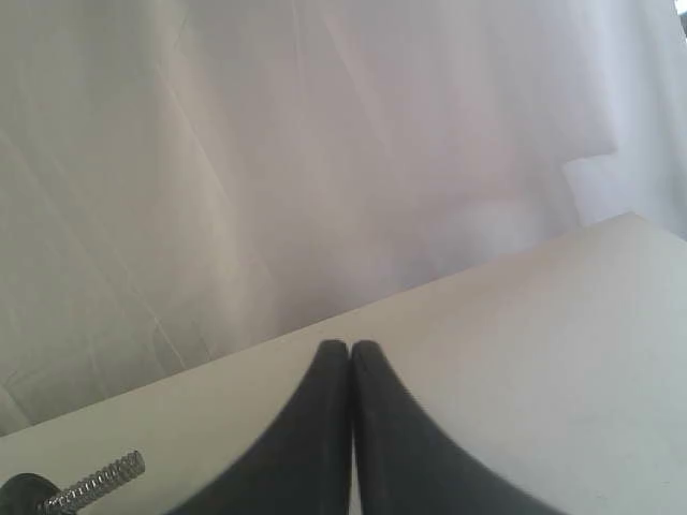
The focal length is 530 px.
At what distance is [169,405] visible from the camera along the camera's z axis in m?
0.694

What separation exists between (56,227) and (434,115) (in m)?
0.521

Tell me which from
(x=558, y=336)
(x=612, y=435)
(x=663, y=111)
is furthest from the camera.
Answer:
(x=663, y=111)

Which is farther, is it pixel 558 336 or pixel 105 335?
pixel 105 335

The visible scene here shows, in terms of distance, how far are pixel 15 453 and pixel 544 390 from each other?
70.8 cm

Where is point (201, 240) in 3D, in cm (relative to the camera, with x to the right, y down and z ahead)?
(-19.4, 0.7, 73.0)

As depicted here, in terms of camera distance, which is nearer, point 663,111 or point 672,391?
point 672,391

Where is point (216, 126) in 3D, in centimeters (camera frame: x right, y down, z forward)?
(-16.1, -14.0, 67.7)

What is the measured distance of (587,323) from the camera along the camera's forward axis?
20.27 inches

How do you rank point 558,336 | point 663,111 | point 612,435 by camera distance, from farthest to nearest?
1. point 663,111
2. point 558,336
3. point 612,435

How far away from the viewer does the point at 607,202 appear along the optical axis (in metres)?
0.744

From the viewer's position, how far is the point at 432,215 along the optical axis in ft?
2.422

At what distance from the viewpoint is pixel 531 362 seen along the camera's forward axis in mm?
495

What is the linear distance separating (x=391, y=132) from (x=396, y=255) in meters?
0.176

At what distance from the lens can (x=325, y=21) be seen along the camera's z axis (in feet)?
2.125

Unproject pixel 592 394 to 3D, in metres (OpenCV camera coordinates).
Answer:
(0.201, 0.128, 0.430)

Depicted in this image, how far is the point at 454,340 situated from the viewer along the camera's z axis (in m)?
0.576

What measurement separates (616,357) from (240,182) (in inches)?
18.83

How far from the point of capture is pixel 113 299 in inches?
29.56

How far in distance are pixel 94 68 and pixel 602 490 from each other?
2.187ft

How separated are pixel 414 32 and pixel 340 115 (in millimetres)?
135

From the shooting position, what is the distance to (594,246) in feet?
2.119

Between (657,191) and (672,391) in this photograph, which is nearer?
(672,391)
